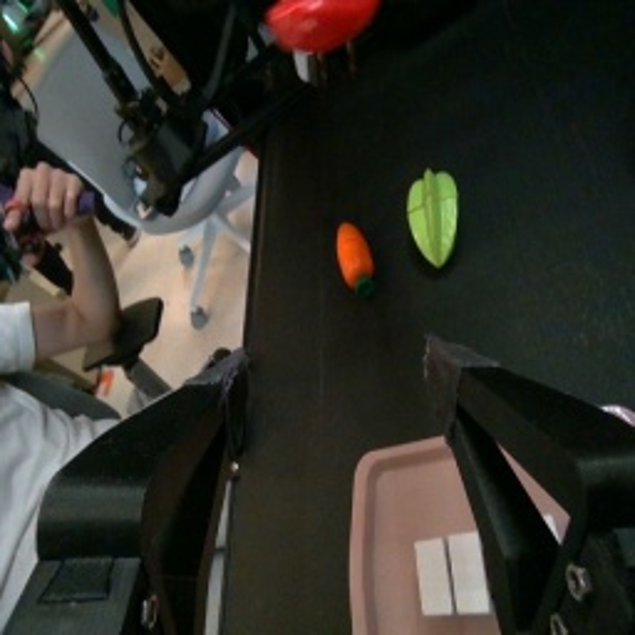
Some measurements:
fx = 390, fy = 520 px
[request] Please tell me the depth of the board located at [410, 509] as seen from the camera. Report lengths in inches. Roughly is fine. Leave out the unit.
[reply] 13
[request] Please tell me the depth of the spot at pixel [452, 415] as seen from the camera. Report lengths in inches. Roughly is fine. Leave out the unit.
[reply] 5
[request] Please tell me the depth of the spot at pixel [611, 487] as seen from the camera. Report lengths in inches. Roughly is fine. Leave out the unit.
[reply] 3
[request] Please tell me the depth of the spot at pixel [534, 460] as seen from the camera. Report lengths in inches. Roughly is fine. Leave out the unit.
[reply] 3
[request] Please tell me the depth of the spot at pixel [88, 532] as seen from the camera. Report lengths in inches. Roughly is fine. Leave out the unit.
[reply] 3
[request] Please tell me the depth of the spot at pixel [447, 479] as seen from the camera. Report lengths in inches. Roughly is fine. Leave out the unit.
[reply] 13
